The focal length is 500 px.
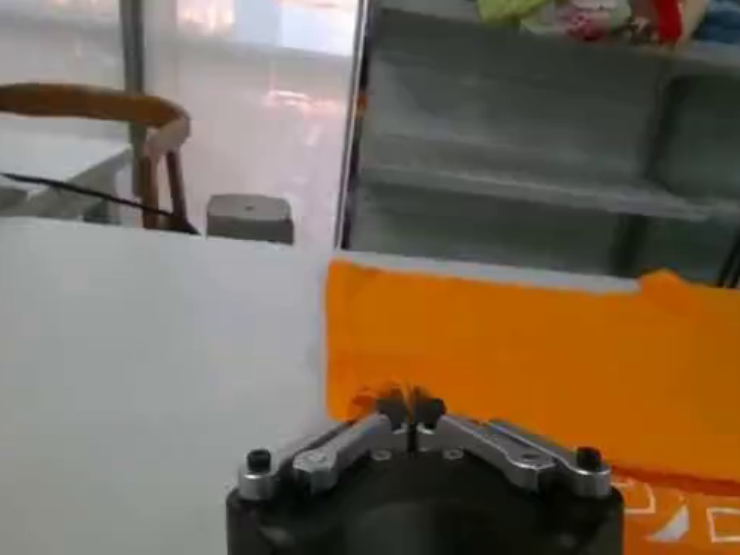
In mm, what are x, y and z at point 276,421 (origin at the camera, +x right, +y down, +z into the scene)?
(-50, 77, 267)

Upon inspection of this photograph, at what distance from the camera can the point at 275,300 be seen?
38.9 centimetres

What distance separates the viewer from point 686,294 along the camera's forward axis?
0.48 meters

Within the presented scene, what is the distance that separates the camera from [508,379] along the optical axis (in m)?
0.33

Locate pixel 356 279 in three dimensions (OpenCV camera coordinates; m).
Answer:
(-0.012, 0.002, 0.433)

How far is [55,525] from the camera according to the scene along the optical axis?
0.20m

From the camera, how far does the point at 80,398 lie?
264 millimetres

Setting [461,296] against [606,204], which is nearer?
[461,296]

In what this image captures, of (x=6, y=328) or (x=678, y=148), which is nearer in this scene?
(x=6, y=328)

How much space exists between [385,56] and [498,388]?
4.166 ft

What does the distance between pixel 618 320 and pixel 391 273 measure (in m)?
0.20

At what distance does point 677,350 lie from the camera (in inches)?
15.59

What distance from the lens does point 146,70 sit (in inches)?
62.70

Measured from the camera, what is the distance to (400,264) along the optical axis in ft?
1.59

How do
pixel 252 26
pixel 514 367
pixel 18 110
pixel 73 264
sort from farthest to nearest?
pixel 252 26, pixel 18 110, pixel 73 264, pixel 514 367

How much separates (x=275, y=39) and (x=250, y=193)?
0.48m

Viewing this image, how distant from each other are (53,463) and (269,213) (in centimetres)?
130.8

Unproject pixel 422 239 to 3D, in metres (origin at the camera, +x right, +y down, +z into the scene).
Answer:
(0.170, -0.122, 1.594)

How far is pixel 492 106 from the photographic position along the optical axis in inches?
57.13

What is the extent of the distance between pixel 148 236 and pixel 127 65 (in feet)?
4.59

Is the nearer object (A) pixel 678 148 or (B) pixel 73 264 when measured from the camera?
(B) pixel 73 264

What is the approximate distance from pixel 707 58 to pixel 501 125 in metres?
0.53

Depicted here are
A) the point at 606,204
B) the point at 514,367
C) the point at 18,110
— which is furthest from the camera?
the point at 18,110
